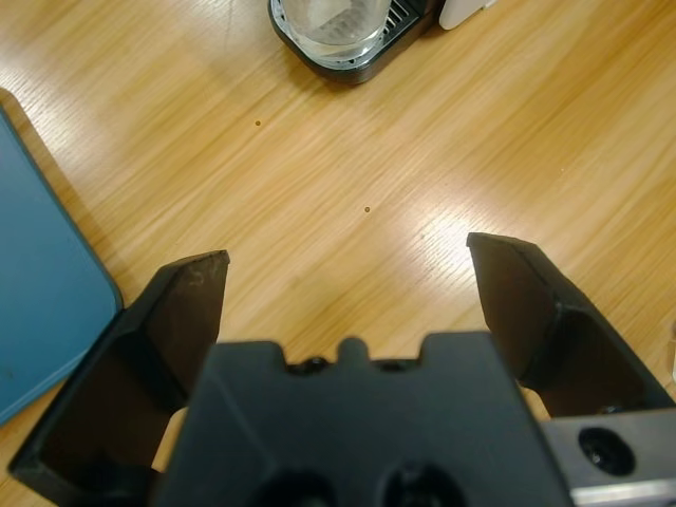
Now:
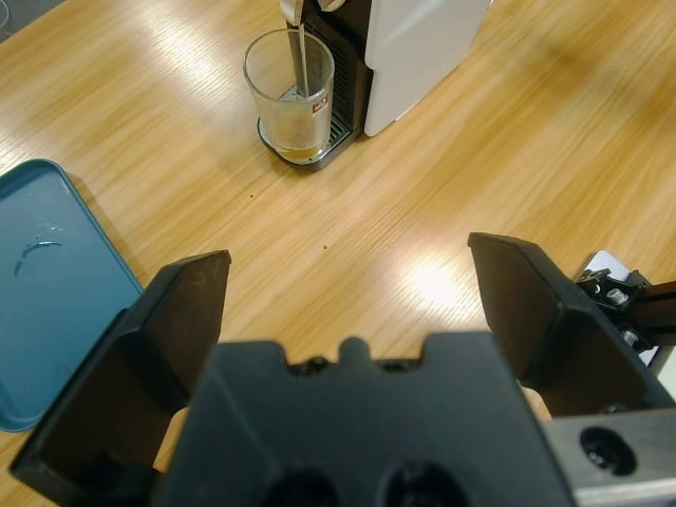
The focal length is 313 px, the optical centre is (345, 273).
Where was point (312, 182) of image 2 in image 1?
[350, 103]
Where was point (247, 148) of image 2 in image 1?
[253, 42]
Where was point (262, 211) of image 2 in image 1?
[274, 148]
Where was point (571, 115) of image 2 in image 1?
out of view
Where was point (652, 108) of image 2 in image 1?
out of view
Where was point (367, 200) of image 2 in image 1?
[434, 136]
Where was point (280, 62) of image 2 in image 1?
out of view
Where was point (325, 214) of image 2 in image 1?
[370, 157]
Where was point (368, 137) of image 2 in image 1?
[442, 32]
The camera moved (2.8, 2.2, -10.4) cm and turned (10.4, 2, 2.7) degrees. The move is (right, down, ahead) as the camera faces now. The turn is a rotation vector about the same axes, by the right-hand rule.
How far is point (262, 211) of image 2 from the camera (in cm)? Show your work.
In image 1: (274, 148)
Lens distortion: small
With the camera's turn undone = (274, 148) rotated by (-10.4, -2, -2.7) degrees = (262, 213)
Disparity in y = 213 − 211 = 2 px, too small to triangulate
Depth ≈ 33.4 cm
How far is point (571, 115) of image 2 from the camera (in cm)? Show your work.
In image 1: out of view, so can't triangulate
Depth ≈ 39.1 cm
